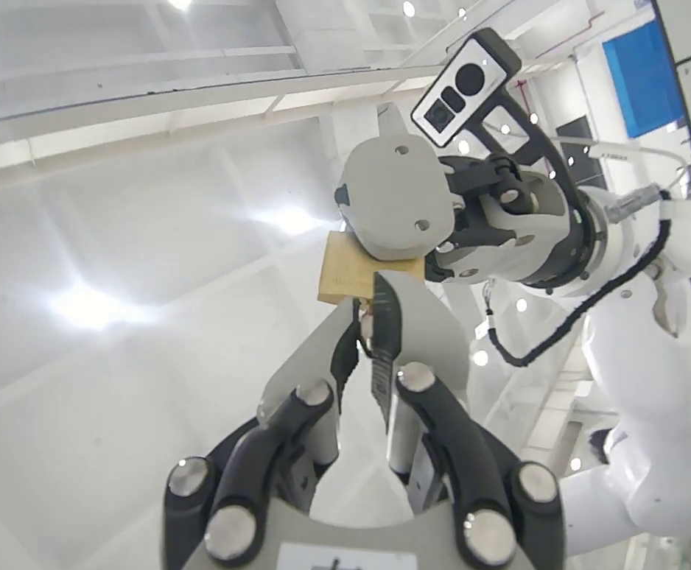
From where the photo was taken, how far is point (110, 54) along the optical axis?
359.7 centimetres

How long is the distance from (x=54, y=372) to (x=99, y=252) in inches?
46.31

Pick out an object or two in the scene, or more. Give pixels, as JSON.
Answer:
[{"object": "key", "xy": [361, 306]}, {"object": "lock", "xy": [342, 275]}]

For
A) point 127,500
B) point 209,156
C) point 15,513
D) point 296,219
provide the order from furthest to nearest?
point 296,219, point 209,156, point 127,500, point 15,513

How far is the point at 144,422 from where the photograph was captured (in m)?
3.374

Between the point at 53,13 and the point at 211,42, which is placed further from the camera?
the point at 211,42

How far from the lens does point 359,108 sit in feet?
17.021

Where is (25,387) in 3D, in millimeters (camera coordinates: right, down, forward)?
(-2814, 897, 2860)

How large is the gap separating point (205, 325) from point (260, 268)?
0.918 meters

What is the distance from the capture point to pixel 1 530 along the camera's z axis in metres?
2.562

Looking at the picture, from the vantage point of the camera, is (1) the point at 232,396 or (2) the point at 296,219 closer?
(1) the point at 232,396

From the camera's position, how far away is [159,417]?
345.7cm

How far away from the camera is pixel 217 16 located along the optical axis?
171.44 inches

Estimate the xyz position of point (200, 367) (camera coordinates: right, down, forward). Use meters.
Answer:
(-1.575, 0.892, 3.737)

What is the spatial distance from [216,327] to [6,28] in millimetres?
3599

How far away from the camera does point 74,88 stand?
3.371 meters

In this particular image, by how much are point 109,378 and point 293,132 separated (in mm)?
3632

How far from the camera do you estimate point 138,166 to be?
11.787ft
